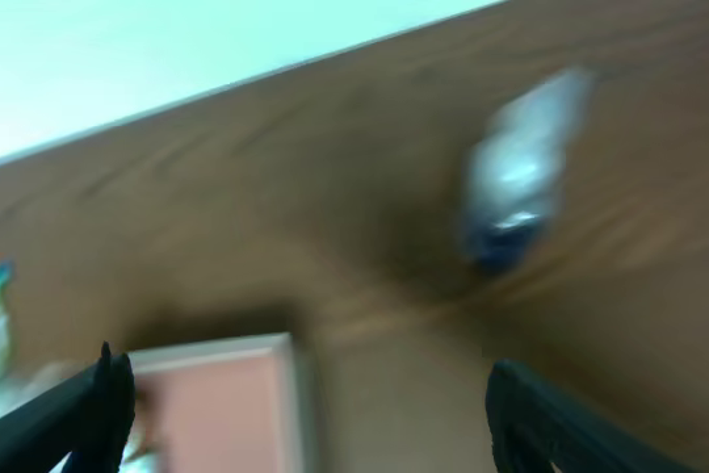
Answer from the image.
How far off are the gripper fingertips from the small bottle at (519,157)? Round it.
10 in
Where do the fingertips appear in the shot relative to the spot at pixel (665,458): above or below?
above
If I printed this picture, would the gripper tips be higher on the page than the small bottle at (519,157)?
no
